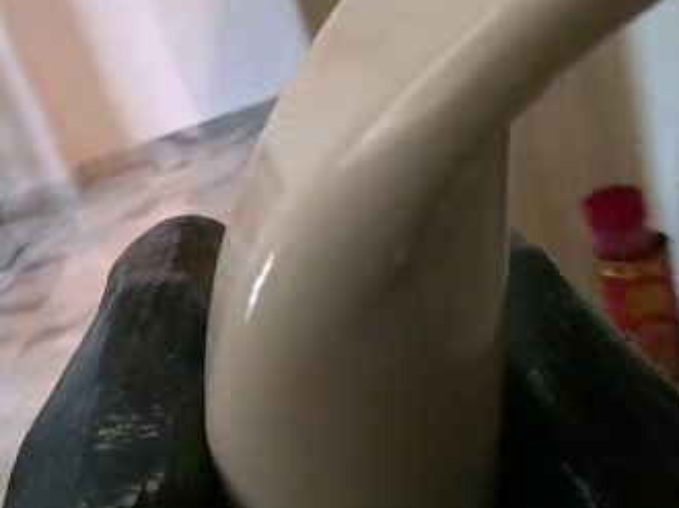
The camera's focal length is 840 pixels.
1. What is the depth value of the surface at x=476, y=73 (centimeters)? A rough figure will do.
8 cm
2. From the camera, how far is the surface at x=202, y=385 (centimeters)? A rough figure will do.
6 cm
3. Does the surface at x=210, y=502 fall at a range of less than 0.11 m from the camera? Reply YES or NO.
YES
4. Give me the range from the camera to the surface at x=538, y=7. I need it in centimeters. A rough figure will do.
8 cm
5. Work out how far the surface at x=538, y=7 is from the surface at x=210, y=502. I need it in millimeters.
51 mm
